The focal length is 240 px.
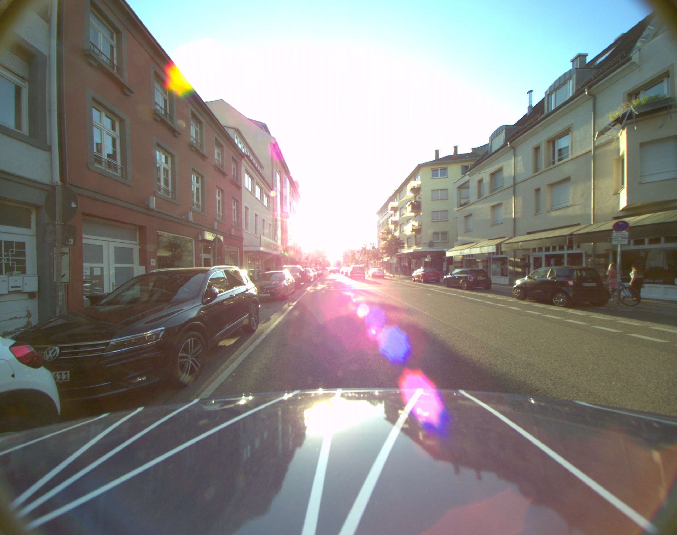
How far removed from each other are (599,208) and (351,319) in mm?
14046

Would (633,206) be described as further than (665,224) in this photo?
Yes

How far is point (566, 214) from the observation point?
1348 centimetres

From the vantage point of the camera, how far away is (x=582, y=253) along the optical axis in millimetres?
12856

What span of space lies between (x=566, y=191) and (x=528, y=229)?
2918mm

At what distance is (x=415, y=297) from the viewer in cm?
1216

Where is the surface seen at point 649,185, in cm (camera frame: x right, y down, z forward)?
(1245, -339, 956)

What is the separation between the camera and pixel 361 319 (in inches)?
294

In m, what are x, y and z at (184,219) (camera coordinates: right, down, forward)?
(-6.94, -2.27, 10.59)

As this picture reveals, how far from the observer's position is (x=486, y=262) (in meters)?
20.6

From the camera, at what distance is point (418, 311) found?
8467 mm

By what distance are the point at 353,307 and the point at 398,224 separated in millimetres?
40416

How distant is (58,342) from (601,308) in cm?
1433

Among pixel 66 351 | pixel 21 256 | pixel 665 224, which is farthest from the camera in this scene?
pixel 665 224

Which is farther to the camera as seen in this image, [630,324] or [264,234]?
[264,234]

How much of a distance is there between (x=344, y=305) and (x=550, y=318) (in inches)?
276

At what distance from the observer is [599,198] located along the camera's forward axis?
38.9ft

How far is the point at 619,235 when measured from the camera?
9.01 metres

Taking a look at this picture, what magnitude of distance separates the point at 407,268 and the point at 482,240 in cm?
2135

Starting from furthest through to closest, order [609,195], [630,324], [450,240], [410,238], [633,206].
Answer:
[410,238] → [450,240] → [609,195] → [633,206] → [630,324]

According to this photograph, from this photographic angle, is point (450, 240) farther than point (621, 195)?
Yes

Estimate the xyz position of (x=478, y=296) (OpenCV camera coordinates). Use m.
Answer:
(7.55, 1.45, 12.92)

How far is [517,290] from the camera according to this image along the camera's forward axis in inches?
436
